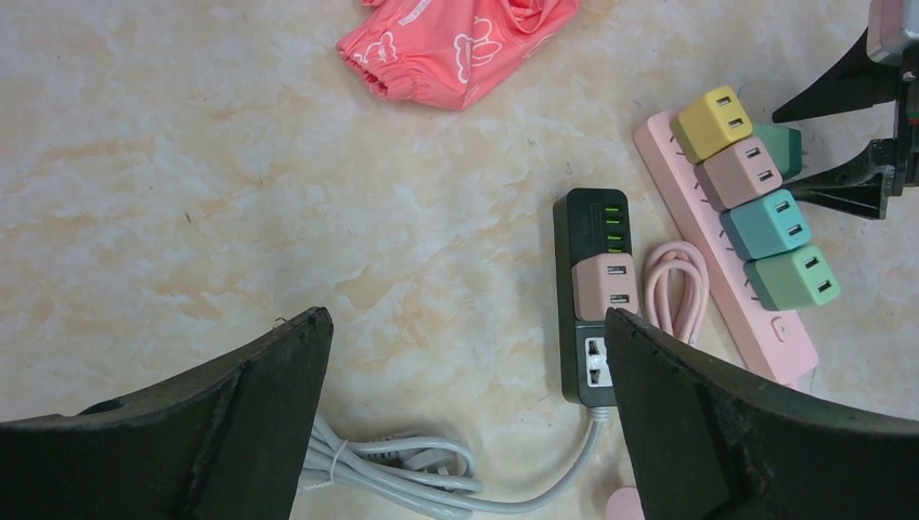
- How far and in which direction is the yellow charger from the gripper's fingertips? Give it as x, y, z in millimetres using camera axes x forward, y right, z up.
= 181, 175, 116
